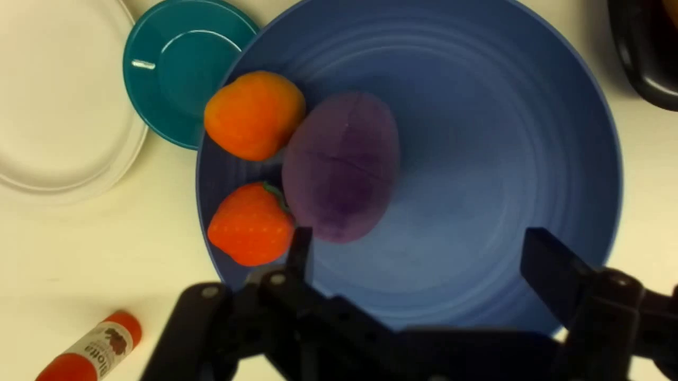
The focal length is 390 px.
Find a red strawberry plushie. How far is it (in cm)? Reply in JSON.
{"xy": [251, 227], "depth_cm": 23.3}
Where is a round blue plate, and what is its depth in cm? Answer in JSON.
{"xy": [461, 158], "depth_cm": 25.6}
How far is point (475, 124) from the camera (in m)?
0.251
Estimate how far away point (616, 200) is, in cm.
21.9
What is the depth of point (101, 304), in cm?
31.1
